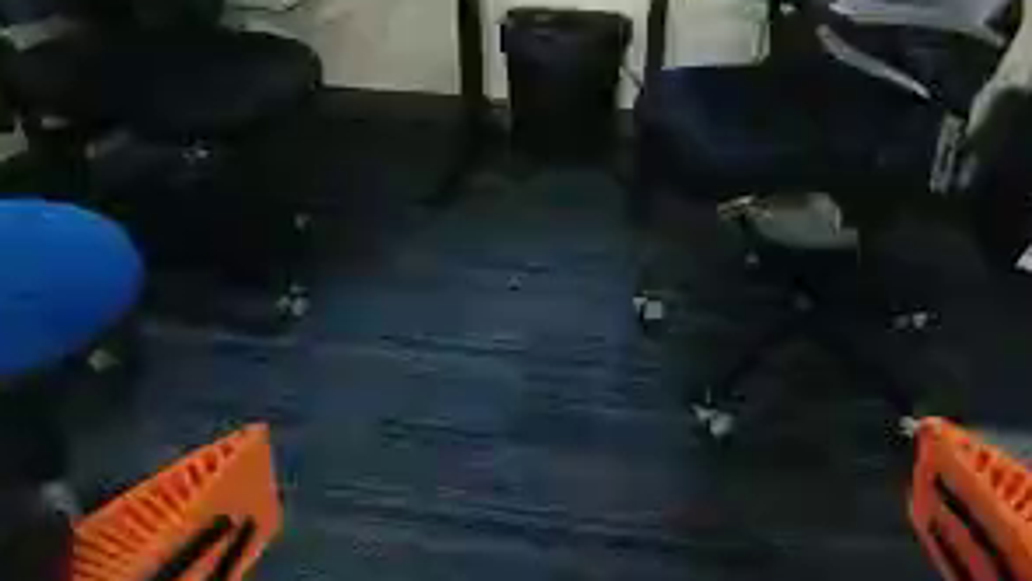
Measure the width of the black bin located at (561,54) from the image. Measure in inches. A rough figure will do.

13 inches

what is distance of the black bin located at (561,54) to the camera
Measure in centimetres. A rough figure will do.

235 centimetres

